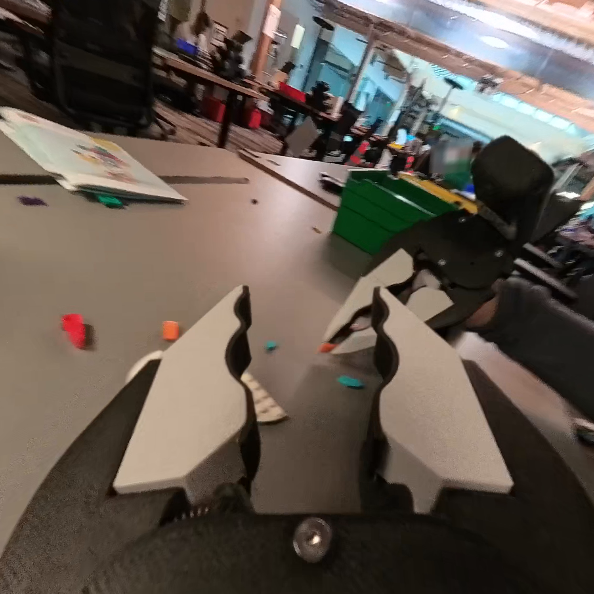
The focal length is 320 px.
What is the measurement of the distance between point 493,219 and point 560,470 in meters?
0.220

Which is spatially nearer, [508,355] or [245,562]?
[245,562]

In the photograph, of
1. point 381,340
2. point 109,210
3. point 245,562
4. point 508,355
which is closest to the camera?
point 245,562

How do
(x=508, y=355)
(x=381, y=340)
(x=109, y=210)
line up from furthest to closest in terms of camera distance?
(x=109, y=210) → (x=508, y=355) → (x=381, y=340)

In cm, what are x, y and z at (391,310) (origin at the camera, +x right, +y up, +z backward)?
(3.5, -0.6, -11.3)

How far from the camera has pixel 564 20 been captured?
4220mm

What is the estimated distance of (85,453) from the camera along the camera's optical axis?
67 millimetres

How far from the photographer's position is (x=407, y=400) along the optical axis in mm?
76

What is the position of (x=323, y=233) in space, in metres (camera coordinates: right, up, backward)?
(0.049, 0.104, -0.549)

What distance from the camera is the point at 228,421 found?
0.073 metres

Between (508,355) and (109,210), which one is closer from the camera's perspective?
(508,355)

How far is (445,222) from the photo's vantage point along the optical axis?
26.4 centimetres

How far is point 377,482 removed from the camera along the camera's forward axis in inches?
7.29

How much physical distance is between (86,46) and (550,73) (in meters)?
6.066

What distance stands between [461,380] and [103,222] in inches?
13.64

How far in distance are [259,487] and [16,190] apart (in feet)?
1.122

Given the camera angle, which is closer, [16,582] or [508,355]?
[16,582]

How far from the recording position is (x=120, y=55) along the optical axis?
177.5 centimetres

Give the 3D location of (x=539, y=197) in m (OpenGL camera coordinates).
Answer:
(0.141, 0.056, -0.181)

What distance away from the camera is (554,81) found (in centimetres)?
479.7

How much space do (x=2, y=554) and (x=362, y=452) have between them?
0.171 metres

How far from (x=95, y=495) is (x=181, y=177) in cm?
52.0

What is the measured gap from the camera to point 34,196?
320mm
